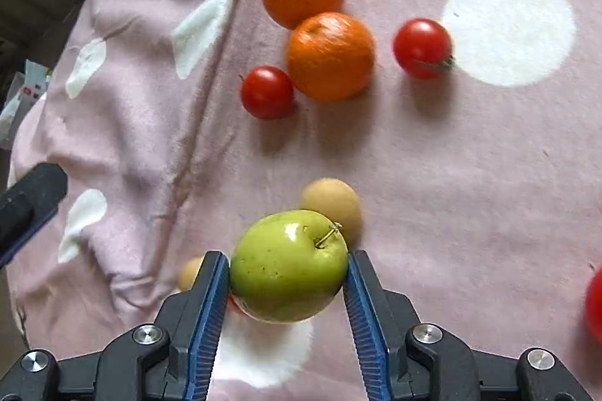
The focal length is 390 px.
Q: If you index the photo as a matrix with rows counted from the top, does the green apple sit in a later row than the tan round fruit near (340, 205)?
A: yes
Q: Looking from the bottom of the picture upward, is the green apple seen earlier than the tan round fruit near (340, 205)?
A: yes
